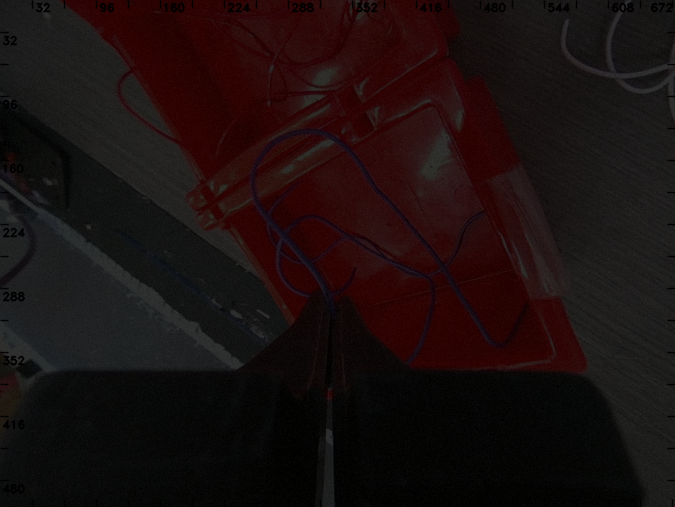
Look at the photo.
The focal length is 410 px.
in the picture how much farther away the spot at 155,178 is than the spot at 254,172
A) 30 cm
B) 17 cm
B
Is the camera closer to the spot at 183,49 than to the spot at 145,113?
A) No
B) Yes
B
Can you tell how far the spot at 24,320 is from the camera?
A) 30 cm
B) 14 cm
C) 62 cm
C
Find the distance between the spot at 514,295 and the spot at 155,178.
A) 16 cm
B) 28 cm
B
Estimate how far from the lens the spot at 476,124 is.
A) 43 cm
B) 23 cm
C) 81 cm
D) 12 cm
D
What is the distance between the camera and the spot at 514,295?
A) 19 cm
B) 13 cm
A
